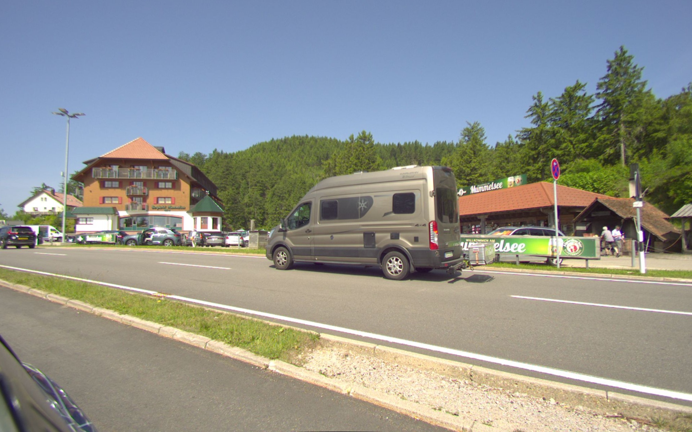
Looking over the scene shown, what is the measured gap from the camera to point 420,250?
8476 millimetres

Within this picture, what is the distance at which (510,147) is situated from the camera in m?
76.9

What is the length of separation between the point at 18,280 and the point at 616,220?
102ft

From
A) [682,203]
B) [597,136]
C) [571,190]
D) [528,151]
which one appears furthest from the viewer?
[528,151]

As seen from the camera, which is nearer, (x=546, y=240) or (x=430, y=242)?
(x=430, y=242)

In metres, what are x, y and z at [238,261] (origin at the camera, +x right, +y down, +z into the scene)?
(-3.93, 1.75, 13.85)

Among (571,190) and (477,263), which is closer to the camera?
(477,263)

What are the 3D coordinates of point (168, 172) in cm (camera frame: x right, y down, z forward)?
(-3207, -769, 6690)

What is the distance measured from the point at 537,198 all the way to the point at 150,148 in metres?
65.5

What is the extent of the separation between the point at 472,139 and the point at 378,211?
6515 cm

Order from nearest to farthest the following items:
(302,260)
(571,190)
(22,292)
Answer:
(22,292) < (302,260) < (571,190)

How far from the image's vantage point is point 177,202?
68.4 m

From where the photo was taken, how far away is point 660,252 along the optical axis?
22193 millimetres

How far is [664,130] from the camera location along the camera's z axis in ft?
174

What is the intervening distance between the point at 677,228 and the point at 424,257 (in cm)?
2473

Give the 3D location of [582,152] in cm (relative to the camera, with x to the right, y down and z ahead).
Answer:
(3895, -985, 5793)

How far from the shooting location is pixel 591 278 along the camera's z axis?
8728mm

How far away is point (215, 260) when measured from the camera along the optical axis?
567 inches

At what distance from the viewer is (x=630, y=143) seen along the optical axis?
188 ft

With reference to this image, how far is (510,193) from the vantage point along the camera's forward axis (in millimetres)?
34831

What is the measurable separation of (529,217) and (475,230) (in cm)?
2663

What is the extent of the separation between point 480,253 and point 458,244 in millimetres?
874

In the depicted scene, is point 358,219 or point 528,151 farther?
point 528,151
